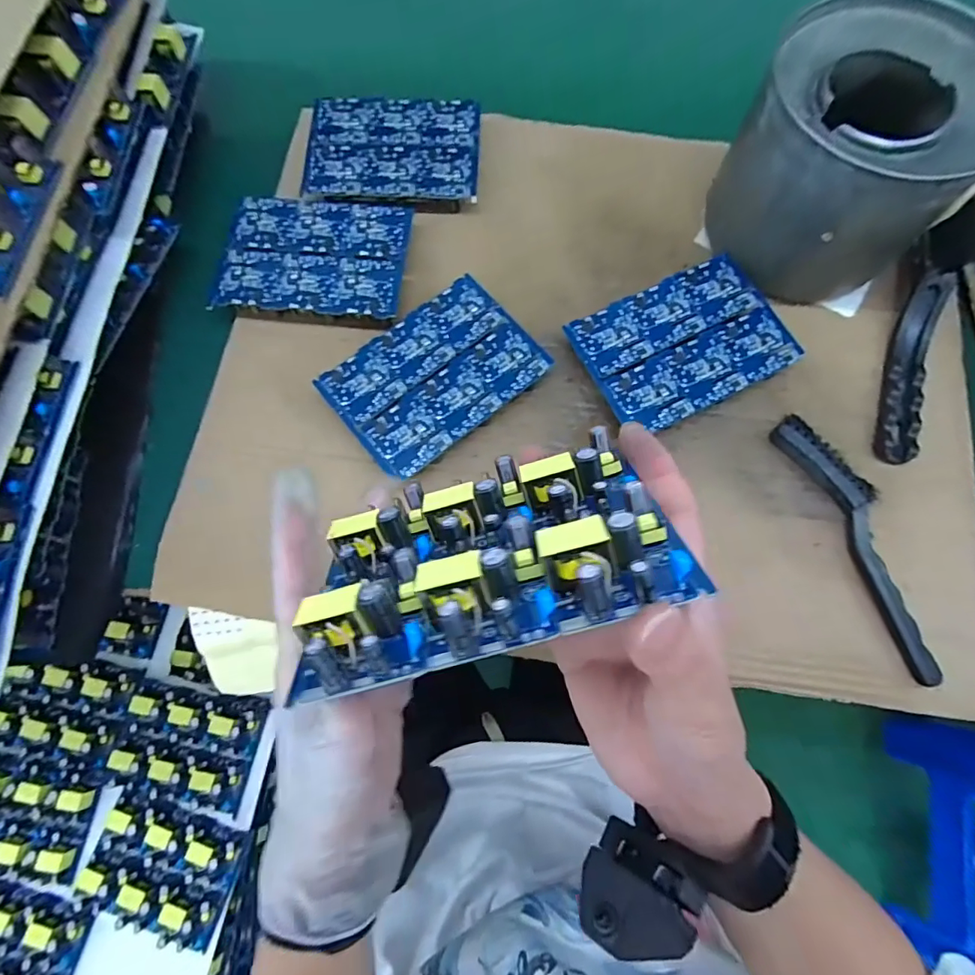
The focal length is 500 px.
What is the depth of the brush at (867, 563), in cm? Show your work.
Opposite edges: (783, 418), (942, 681)
Real size across the line of sight ≈ 19.2 cm
Apparent size = √((942 − 783)² + (681 − 418)²) = 307 px
Distance = focal length × real size ÷ apparent size = 500 × 19.2 ÷ 307 = 31.3 cm
